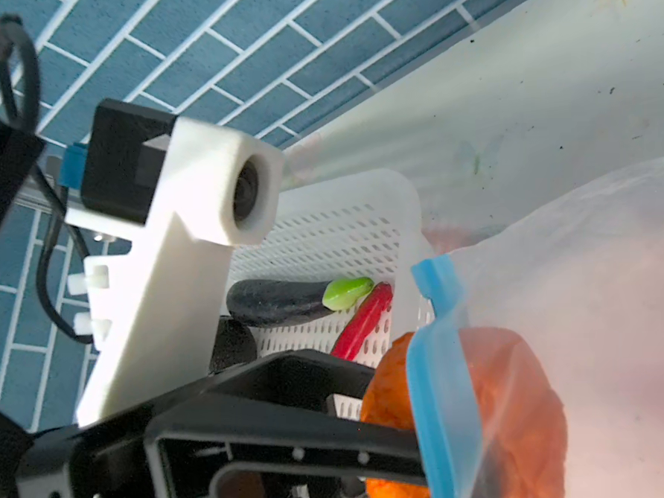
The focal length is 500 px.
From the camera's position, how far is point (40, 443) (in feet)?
0.44

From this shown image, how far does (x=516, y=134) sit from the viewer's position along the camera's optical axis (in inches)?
14.14

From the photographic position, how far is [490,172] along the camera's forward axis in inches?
14.50

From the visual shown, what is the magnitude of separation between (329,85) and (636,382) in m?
0.41

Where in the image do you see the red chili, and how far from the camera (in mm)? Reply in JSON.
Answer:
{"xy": [366, 318], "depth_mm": 396}

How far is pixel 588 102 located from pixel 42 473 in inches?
13.34

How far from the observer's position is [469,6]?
17.22 inches

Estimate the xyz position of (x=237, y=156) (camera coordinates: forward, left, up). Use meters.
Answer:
(0.153, 0.025, 0.024)

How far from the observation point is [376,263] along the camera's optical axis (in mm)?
397

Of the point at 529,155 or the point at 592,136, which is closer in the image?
the point at 592,136

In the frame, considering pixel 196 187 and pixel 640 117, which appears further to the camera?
pixel 640 117

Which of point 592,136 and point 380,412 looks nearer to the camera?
point 380,412

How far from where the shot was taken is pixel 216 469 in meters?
0.12

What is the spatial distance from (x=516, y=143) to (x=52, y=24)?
413 millimetres

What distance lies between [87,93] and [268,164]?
49.1 centimetres

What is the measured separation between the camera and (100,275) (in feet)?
0.57

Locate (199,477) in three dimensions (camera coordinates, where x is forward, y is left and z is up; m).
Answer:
(0.122, 0.029, -0.049)

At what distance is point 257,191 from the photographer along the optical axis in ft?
0.55
